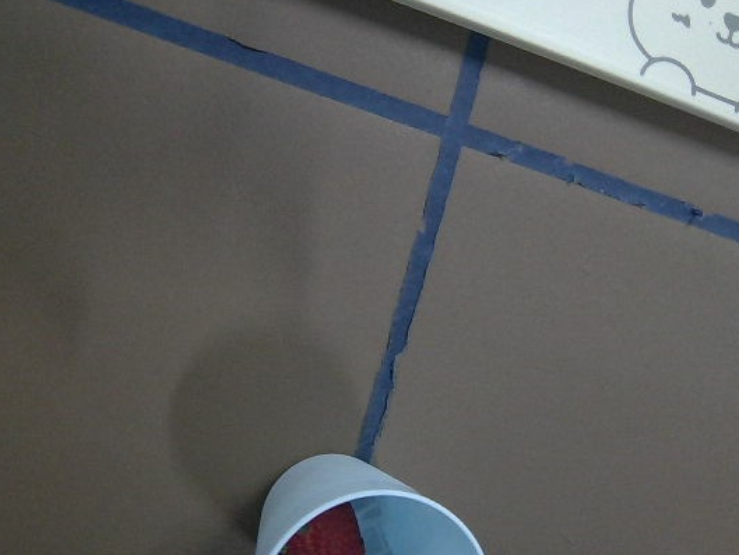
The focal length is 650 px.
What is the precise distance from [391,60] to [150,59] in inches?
4.12

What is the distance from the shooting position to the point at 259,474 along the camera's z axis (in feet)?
0.909

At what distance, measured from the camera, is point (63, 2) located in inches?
10.41

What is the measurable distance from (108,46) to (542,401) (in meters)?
0.248

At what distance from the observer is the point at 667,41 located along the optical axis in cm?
32.6

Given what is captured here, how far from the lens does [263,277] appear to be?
0.280 metres

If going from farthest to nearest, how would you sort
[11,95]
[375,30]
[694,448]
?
1. [694,448]
2. [375,30]
3. [11,95]

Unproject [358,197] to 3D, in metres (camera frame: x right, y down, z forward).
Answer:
(-0.005, -0.035, 0.291)

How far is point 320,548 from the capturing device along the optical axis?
268 millimetres

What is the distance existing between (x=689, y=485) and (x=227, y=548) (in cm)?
22.6

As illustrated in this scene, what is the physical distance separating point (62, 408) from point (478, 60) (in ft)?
0.779

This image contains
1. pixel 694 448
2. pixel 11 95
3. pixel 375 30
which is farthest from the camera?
pixel 694 448

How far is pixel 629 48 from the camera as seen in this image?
0.321 m

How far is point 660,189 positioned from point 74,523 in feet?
1.007

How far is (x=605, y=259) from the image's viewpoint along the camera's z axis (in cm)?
31.7

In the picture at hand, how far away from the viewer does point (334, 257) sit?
28.7cm

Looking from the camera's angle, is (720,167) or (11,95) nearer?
(11,95)

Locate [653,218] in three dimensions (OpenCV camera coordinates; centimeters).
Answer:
(13.8, -2.9, 32.4)

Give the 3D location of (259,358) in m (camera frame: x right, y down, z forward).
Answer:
(-0.048, 0.035, 0.279)

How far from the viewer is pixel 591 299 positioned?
315mm

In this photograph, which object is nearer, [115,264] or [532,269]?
[115,264]

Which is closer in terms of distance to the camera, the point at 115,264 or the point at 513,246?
the point at 115,264

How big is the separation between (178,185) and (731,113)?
0.272m
